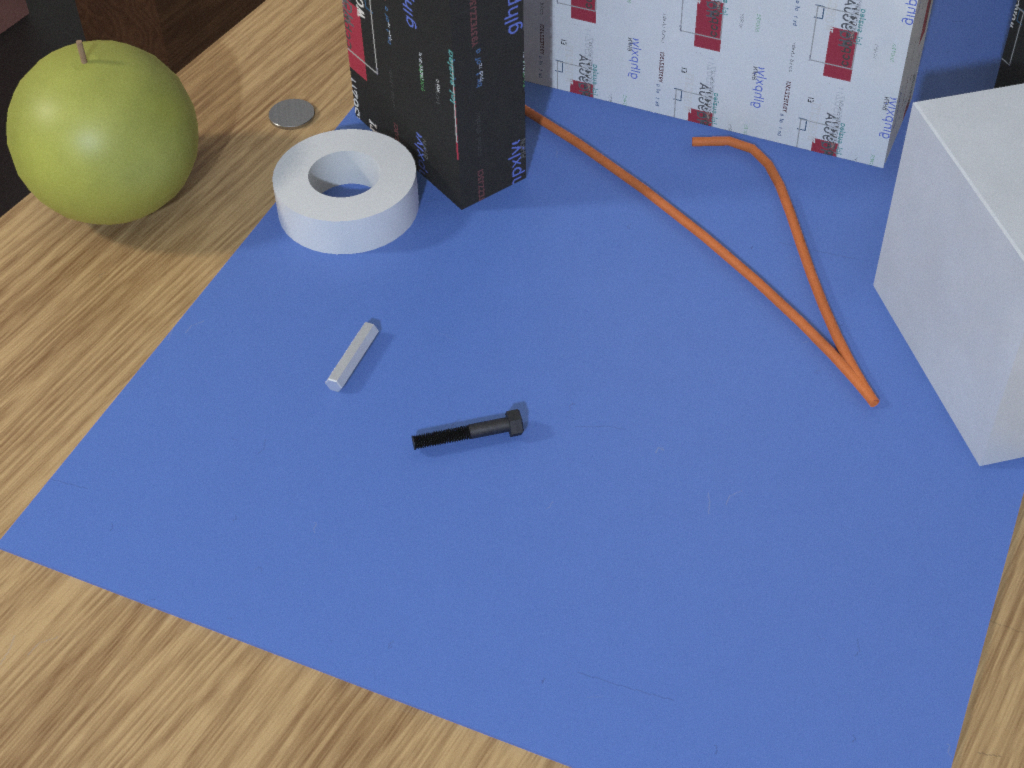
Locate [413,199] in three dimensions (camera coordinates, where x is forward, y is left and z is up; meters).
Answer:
(0.663, 0.043, 0.081)

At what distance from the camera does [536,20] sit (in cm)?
70.9

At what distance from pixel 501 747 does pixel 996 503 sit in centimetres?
20.7

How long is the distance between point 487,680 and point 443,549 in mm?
57

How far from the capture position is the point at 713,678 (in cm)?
51.0

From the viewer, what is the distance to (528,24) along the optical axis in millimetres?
712

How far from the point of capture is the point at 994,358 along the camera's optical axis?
0.540 meters

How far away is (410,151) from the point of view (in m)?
0.689

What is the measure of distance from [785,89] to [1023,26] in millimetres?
113

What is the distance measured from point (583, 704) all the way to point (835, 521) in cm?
12.1

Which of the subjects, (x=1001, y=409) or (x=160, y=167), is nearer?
(x=1001, y=409)

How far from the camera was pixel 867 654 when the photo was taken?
1.689 ft

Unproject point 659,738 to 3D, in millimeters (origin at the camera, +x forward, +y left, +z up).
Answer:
(495, -48, -116)

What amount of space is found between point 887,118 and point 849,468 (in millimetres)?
183

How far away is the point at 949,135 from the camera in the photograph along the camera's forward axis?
55.1 cm

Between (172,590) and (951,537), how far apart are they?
11.08 inches

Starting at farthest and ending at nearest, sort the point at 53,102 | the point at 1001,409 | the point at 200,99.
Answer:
the point at 200,99 > the point at 53,102 > the point at 1001,409

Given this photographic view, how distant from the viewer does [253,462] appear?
578mm

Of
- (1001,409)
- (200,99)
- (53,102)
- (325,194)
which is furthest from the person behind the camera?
(200,99)

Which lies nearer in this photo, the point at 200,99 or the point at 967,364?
the point at 967,364

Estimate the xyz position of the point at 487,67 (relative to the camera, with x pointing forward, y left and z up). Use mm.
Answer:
(629, 10, 132)

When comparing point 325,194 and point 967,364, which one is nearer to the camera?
point 967,364

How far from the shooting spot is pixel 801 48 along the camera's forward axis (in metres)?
0.661
